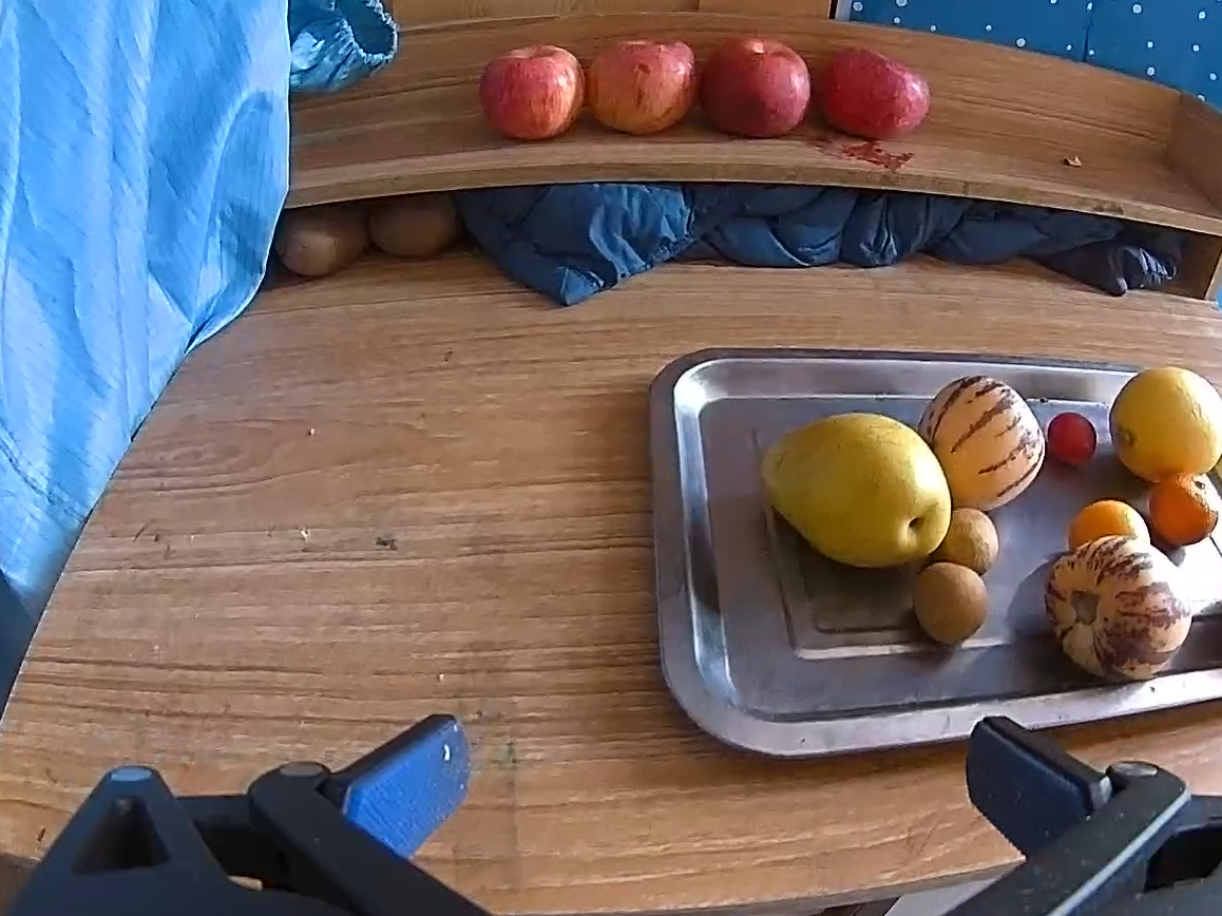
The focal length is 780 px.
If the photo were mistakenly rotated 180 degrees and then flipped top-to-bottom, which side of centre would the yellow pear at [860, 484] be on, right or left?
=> left
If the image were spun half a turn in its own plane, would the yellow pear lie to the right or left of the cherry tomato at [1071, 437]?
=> right
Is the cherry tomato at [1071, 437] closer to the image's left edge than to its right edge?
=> no
